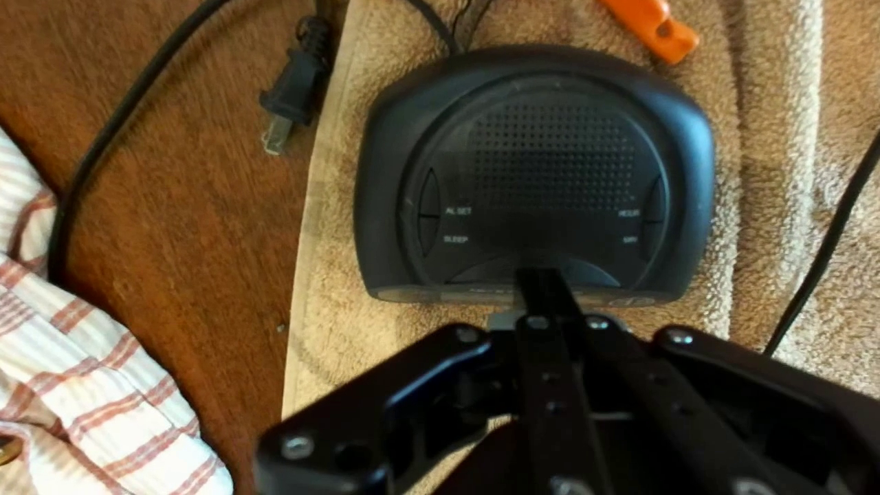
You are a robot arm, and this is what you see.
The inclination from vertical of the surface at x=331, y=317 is 86 degrees.
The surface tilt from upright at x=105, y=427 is 72 degrees.
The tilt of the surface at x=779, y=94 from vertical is 62 degrees.
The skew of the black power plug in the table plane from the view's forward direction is 33 degrees.
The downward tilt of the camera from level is 71 degrees.
